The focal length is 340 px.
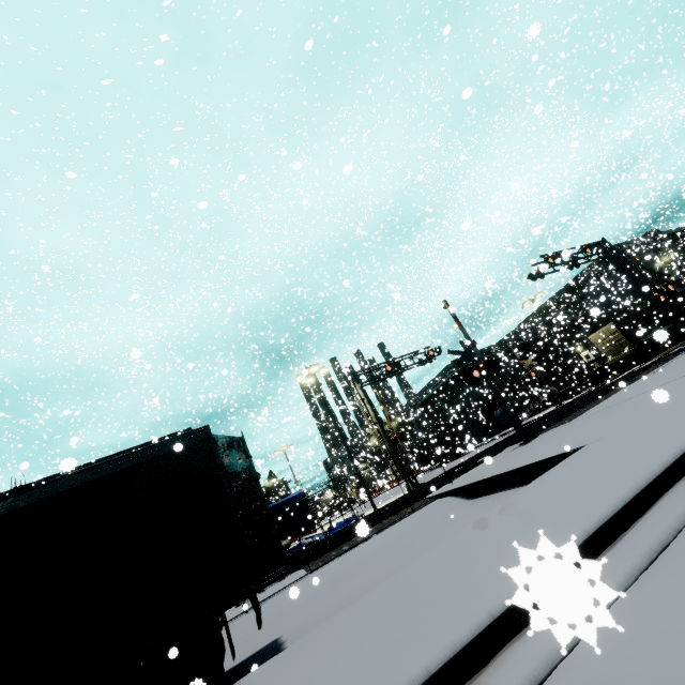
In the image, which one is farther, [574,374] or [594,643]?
[574,374]

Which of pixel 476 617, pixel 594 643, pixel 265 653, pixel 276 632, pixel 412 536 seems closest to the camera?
pixel 594 643

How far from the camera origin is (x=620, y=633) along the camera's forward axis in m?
2.21

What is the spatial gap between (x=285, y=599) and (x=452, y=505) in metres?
5.81

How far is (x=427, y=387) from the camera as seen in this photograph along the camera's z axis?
171 ft

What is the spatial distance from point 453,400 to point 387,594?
4821 centimetres

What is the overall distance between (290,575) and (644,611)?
11816 mm

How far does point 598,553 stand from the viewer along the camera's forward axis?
3090 millimetres

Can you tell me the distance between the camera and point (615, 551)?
2984 mm

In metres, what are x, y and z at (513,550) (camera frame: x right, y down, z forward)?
(1.82, 2.22, 3.66)

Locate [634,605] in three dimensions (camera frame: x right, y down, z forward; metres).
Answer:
(2.06, 1.85, 2.42)

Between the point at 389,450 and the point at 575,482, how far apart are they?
18.4 metres

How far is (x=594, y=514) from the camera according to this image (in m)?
3.38

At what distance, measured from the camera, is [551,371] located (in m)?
49.7

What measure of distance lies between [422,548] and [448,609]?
5790 mm

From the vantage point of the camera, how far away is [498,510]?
18.8 feet

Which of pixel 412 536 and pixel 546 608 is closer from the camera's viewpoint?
pixel 546 608

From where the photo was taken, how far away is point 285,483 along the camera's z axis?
77750 millimetres

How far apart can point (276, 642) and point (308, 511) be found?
13806mm

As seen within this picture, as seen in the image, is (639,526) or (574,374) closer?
(639,526)

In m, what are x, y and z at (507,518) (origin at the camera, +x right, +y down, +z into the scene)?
(2.40, 2.56, 4.98)

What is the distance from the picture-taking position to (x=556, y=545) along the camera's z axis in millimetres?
3160

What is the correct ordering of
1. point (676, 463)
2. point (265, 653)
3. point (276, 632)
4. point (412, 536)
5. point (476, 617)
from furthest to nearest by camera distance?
point (412, 536)
point (276, 632)
point (265, 653)
point (676, 463)
point (476, 617)
